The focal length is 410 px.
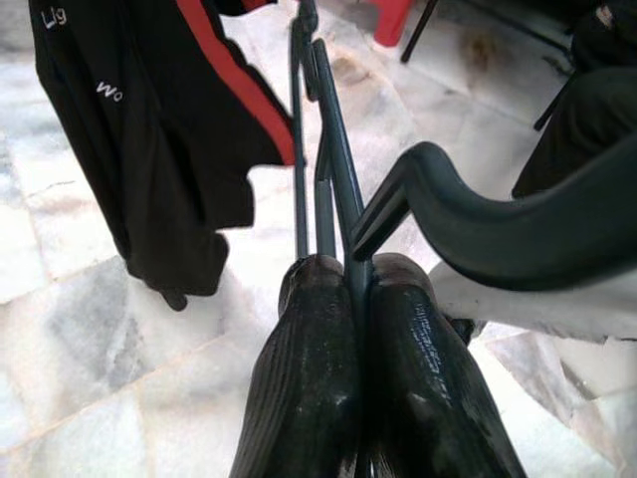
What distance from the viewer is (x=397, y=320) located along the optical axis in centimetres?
6.6

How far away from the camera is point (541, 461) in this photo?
78.1 centimetres

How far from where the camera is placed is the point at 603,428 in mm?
820

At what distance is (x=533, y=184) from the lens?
76.9cm

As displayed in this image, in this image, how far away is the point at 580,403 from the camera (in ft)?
2.725

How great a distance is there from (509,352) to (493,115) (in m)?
0.632

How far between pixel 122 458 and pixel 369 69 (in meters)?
1.061

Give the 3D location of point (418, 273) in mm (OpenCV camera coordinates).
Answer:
(19, 7, 79)

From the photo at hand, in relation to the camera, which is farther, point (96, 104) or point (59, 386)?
point (59, 386)

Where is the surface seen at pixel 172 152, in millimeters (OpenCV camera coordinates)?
(-125, -72, 335)

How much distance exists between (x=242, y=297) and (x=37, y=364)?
382mm

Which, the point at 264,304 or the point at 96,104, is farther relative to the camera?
the point at 264,304

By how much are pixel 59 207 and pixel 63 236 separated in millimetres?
68

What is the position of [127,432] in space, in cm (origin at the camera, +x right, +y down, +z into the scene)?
(-34.2, 33.9, 70.2)

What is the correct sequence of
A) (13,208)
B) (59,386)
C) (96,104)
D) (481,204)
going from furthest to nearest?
(13,208) > (59,386) > (96,104) > (481,204)

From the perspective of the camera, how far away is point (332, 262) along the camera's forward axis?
83mm

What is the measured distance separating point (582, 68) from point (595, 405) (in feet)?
2.333

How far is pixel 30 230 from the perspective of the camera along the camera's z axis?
2.668 ft

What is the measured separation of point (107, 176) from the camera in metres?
0.366

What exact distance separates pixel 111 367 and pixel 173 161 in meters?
0.562

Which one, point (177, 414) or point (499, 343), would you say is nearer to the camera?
point (177, 414)

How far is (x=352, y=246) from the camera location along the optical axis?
0.084 metres

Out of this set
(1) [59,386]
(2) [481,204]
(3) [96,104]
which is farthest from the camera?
(1) [59,386]
